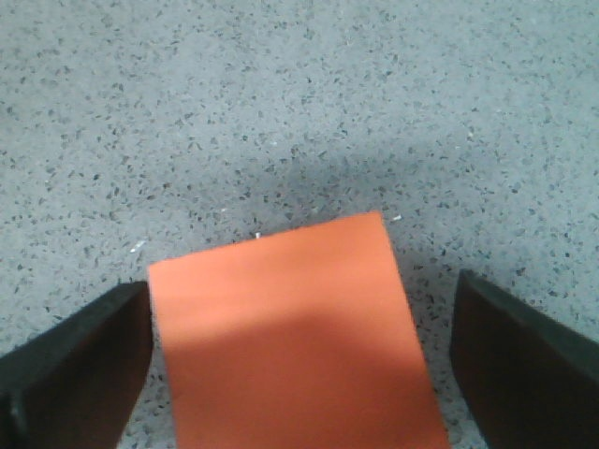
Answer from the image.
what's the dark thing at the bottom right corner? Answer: It looks like one of the gripper's fingers, blurry and dark.
Which is nearest the camera out of the orange cube at x=291, y=337 and the spot at pixel x=197, y=85? Answer: The orange cube at x=291, y=337 and the spot at pixel x=197, y=85 differ in depth, and the closer of them is the orange cube at x=291, y=337.
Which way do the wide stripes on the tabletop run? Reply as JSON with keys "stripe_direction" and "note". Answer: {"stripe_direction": null, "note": "The surface has no stripes, it's speckled."}
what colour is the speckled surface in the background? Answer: It's grey with small dark specks.
